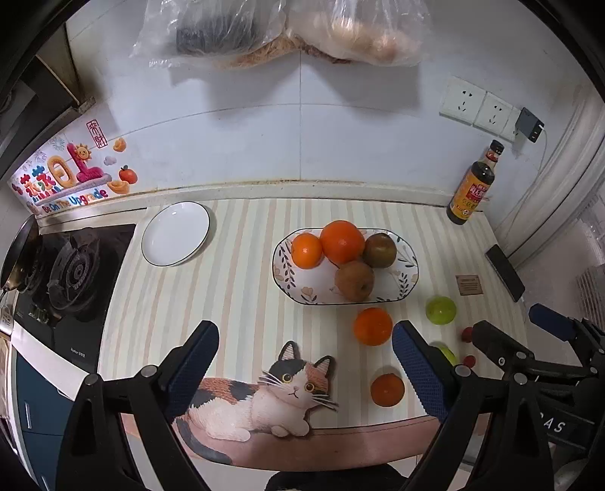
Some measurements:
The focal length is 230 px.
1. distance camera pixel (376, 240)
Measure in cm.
40.0 centimeters, roughly.
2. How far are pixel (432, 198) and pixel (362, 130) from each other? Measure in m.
Roughly 0.268 meters in a straight line.
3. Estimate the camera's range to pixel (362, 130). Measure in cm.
The depth is 38.6 centimeters.
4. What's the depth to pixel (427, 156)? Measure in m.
Estimated at 0.424 meters.
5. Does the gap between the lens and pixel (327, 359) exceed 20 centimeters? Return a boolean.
True
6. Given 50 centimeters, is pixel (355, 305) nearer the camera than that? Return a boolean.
True
